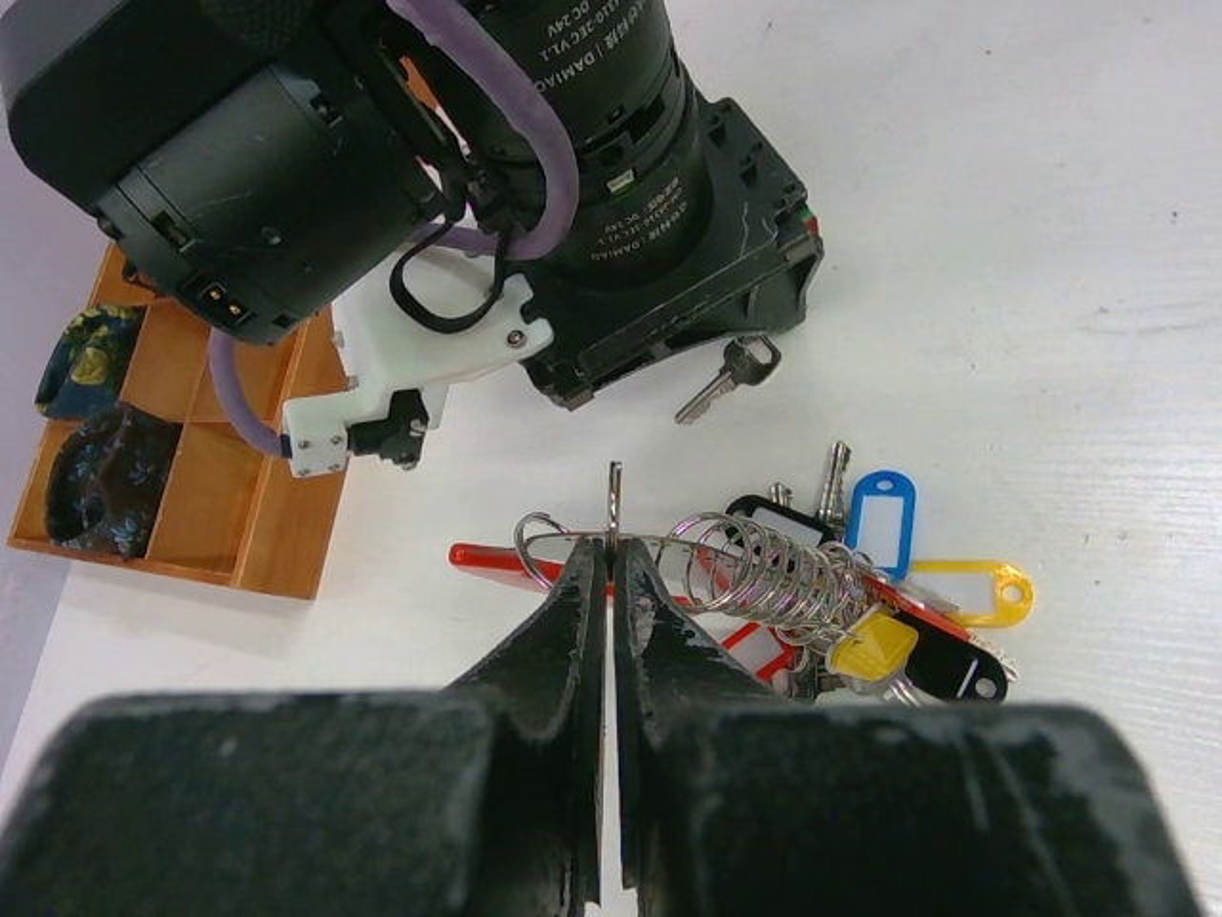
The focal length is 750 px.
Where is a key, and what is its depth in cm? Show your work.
Pixel: (745, 367)
Edge pixels: (683, 425), (769, 340)
Span in pixels = sqrt((769 - 683)^2 + (425 - 340)^2) = 121 px
Physical span: about 5.1 cm
Distance from the camera = focal length * physical span / span in pixels = 750 * 5.1 / 121 = 31.6 cm
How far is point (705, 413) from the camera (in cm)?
32.1
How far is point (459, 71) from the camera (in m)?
0.148
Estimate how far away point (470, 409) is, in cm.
38.8
